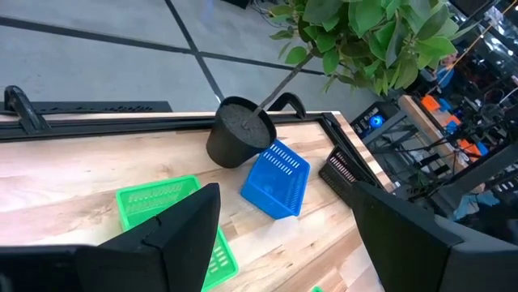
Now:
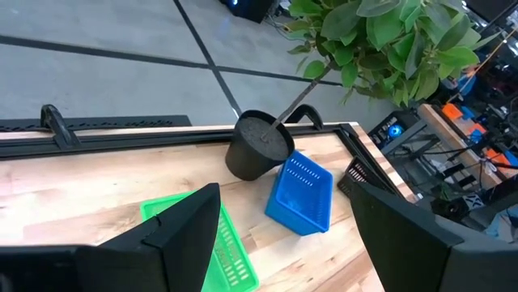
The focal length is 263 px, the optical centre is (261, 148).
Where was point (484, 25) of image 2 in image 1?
[463, 20]
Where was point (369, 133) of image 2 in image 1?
[351, 123]
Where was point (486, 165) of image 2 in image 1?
[460, 155]
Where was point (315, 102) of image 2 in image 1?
[297, 91]
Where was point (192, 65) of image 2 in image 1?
[173, 49]
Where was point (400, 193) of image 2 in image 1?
[379, 182]
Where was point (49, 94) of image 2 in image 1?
[18, 76]
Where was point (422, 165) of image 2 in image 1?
[400, 154]
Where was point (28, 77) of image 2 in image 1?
out of view
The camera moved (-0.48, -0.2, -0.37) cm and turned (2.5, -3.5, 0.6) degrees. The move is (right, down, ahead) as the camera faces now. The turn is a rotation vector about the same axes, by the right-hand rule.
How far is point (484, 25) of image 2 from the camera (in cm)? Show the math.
Same point in image 1: (463, 20)
Lens distortion: small
With the camera's turn undone = (463, 20) rotated by (-2.5, 3.5, -0.6) degrees = (484, 26)
Shift in y = 26 - 25 = 1 px, too small to triangulate
Depth ≈ 426.6 cm
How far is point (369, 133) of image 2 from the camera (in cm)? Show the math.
Same point in image 1: (351, 123)
Lens distortion: small
With the camera's turn undone = (351, 123) rotated by (-2.5, 3.5, -0.6) degrees = (369, 133)
Shift in x = 369 - 369 = 0 px, too small to triangulate
Depth ≈ 295.0 cm
